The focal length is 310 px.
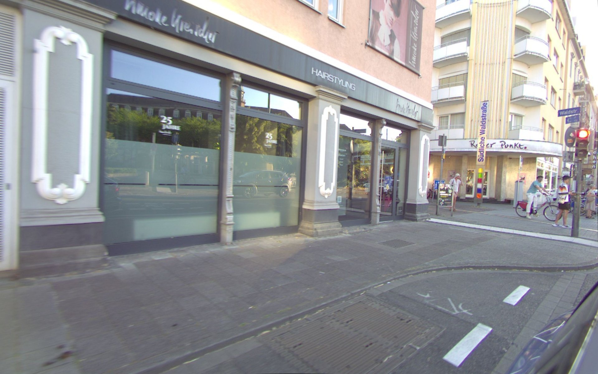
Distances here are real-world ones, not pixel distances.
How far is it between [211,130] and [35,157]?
7.71 m

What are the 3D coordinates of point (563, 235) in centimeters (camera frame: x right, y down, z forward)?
(773, 145, 890)

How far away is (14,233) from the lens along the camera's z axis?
3716 mm

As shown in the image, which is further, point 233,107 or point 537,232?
point 537,232

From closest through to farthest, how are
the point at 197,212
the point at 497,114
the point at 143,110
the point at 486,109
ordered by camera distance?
the point at 197,212, the point at 143,110, the point at 486,109, the point at 497,114

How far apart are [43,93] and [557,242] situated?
10.8 m

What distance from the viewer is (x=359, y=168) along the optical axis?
14307 mm

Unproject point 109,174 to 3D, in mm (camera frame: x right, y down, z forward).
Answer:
(-2692, -126, 4493)

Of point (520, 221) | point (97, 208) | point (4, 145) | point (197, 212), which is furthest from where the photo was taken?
point (520, 221)

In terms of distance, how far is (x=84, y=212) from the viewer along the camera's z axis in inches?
156

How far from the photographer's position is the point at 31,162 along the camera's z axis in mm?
3615

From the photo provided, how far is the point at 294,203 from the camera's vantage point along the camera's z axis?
24.2 ft

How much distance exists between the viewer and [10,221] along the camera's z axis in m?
3.71

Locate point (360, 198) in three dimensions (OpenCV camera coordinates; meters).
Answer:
(2.75, 0.60, 12.90)

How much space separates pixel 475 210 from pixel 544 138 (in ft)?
35.9

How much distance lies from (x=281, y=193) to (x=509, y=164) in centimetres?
2509

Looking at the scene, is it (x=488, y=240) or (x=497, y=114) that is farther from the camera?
(x=497, y=114)

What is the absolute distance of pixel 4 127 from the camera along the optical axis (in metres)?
3.63

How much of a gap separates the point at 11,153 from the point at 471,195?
2762 centimetres

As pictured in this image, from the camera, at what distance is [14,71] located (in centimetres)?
364

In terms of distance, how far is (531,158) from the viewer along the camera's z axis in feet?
78.3

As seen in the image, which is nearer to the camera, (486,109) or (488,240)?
(488,240)

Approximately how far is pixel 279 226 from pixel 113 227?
13.2 ft
